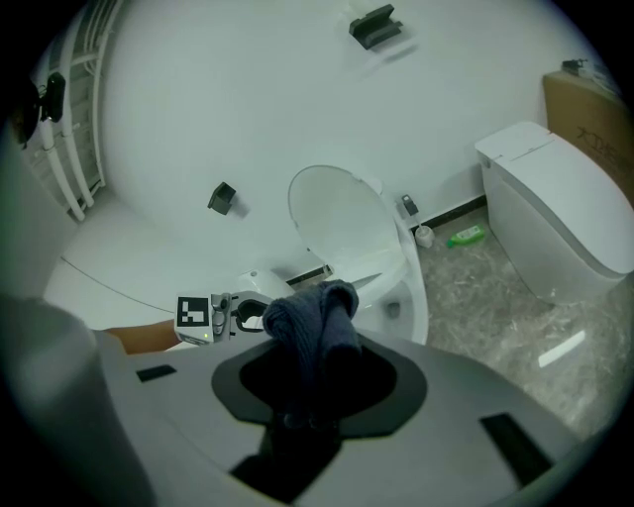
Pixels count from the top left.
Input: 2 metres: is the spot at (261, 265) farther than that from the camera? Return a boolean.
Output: False
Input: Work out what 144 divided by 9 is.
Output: 144 divided by 9 is 16.
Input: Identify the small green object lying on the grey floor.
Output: A green bottle.
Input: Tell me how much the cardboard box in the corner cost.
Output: I can't tell what the box cost from a photo.
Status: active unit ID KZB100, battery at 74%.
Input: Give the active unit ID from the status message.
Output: KZB100.
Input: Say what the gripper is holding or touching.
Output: A dark blue cloth.
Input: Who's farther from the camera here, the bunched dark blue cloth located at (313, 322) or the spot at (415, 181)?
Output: spot at (415, 181)
